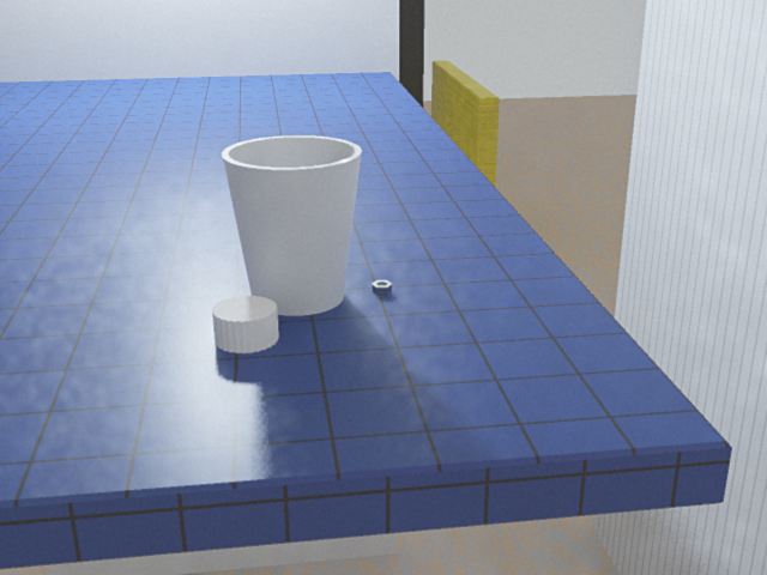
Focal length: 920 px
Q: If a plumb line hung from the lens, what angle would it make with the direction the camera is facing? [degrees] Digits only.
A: 68
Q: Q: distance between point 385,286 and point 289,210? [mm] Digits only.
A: 80
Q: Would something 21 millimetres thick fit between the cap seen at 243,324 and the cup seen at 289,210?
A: No.
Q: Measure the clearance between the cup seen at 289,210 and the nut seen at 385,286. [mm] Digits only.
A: 15
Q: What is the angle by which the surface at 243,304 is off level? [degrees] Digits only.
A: 0
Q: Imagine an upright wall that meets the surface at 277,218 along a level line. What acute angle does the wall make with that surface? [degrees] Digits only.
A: 8
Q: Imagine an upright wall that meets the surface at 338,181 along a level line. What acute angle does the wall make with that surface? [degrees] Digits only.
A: 8
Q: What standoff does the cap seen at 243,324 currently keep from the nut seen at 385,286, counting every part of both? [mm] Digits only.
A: 68
